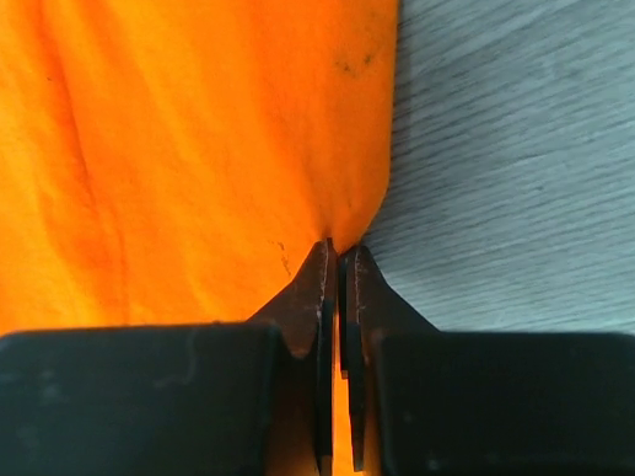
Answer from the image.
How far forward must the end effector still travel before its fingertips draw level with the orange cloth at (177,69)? ~3.8 centimeters.
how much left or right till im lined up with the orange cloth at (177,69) 4.9 centimeters to the left.
